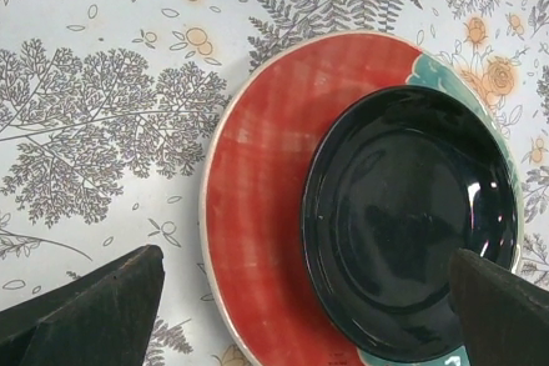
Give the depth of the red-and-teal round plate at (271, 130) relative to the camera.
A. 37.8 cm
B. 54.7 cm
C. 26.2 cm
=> C. 26.2 cm
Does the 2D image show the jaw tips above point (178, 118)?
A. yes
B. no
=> B. no
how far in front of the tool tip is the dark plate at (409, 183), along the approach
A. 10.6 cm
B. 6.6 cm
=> A. 10.6 cm
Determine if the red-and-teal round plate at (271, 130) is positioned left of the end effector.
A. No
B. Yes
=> B. Yes
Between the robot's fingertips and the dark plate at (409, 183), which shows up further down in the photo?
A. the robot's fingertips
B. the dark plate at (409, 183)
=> A. the robot's fingertips
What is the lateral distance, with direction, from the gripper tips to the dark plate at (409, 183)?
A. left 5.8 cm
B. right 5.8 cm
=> B. right 5.8 cm
